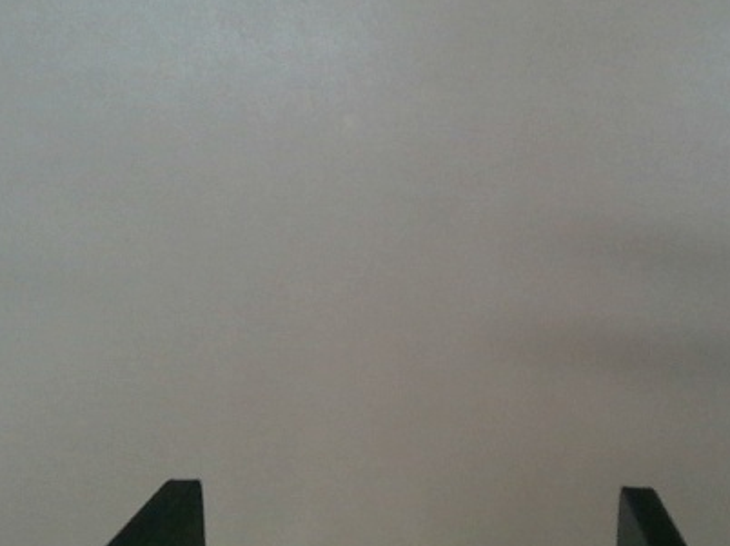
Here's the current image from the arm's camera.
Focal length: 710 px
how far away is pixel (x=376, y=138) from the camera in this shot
The camera is 60.4 cm from pixel (x=376, y=138).
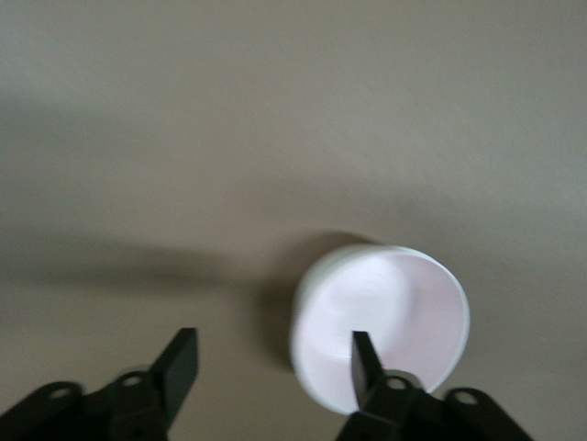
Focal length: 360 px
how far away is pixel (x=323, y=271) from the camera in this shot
The camera is 23.9 cm from pixel (x=323, y=271).
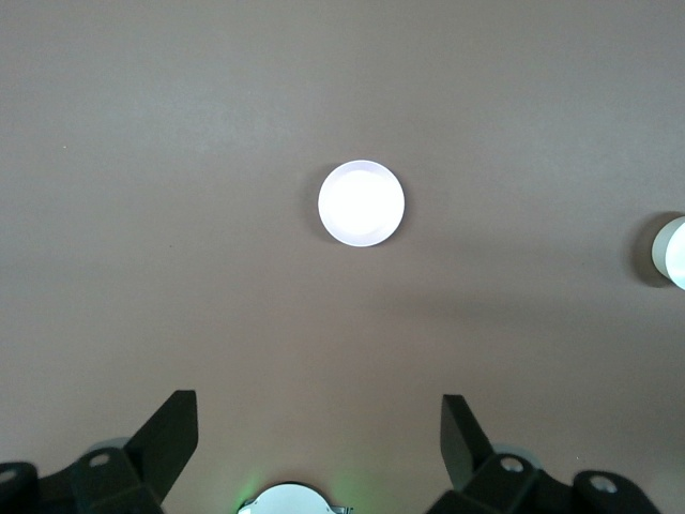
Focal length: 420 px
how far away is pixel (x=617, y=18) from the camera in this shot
The camera is 56.6 cm from pixel (x=617, y=18).
